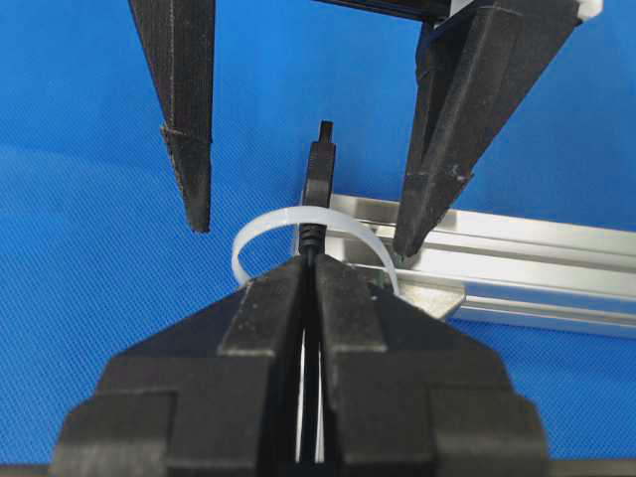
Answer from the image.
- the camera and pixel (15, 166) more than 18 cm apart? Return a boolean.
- true
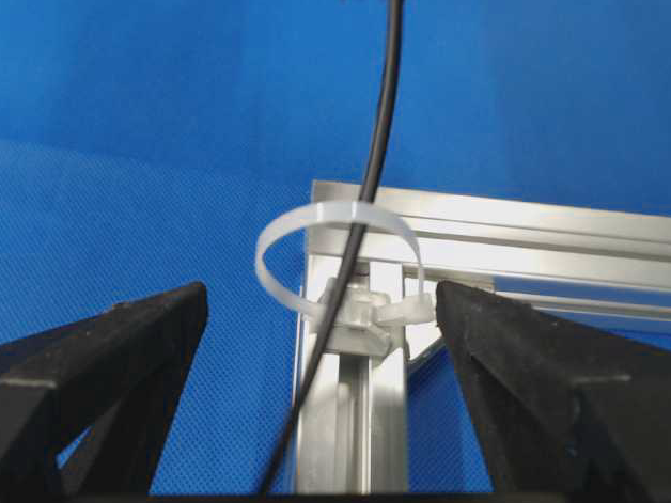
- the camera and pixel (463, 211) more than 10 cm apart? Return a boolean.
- true
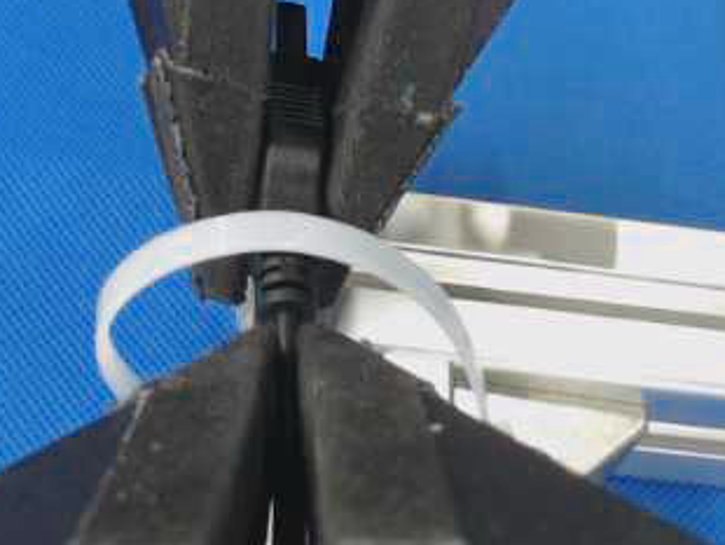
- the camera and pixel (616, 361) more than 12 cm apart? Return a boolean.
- true
